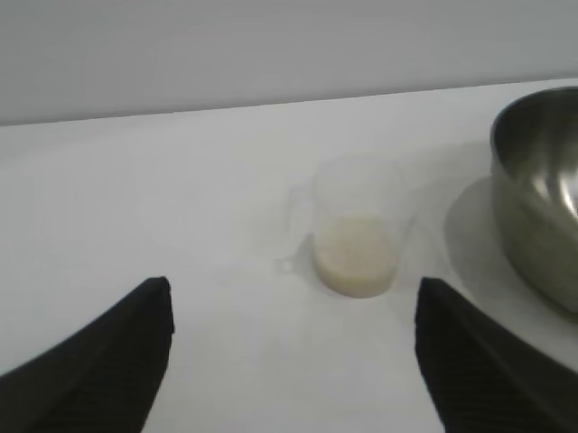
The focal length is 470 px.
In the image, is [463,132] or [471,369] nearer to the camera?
[471,369]

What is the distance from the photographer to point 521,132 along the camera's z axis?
1.187 ft

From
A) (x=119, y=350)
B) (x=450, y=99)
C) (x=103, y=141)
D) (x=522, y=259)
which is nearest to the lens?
(x=119, y=350)

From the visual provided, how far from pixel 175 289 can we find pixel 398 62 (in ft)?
1.195

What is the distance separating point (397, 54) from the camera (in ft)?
1.723

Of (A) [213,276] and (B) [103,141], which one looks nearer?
(A) [213,276]

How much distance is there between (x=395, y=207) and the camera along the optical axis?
0.362 metres

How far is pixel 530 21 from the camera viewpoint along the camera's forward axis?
52.7cm

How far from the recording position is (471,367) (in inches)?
3.59

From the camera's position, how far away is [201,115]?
1.681ft

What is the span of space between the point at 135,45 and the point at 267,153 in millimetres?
172

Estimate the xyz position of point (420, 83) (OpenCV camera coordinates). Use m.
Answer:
(0.149, -0.144, 0.557)

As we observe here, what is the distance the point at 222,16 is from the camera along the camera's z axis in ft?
1.512

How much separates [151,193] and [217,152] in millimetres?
80

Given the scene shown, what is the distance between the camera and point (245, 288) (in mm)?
324

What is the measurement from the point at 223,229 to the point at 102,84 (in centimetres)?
23.5

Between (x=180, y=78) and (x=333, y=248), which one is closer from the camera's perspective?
(x=333, y=248)

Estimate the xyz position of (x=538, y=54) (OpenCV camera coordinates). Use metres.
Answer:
(0.290, -0.178, 0.559)

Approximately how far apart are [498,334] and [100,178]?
39.9 cm

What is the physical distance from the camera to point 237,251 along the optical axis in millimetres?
352

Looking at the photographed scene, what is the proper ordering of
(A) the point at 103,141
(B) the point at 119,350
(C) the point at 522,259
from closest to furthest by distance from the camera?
(B) the point at 119,350 → (C) the point at 522,259 → (A) the point at 103,141

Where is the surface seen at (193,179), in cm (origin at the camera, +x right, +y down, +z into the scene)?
(-9.1, -2.2, 42.1)
